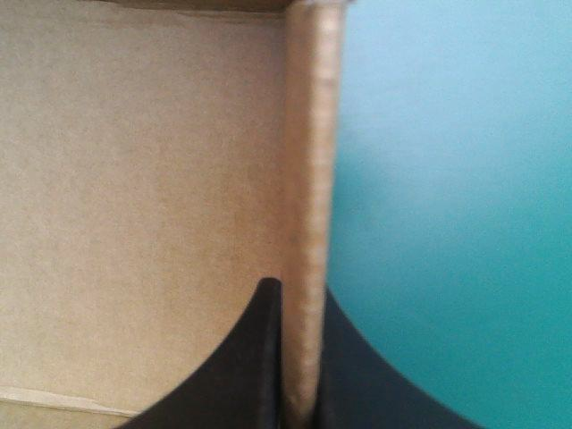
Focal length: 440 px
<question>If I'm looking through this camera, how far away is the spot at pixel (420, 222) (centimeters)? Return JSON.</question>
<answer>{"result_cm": 20.3}</answer>
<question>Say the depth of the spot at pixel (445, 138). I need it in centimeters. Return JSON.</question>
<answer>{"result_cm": 19.0}</answer>
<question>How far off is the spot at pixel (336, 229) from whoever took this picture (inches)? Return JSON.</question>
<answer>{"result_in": 7.9}</answer>
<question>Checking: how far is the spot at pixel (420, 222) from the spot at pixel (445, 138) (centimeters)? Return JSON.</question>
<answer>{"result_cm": 4.0}</answer>
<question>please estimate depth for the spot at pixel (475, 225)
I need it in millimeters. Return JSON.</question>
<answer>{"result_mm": 200}</answer>
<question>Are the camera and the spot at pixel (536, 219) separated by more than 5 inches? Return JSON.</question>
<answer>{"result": true}</answer>
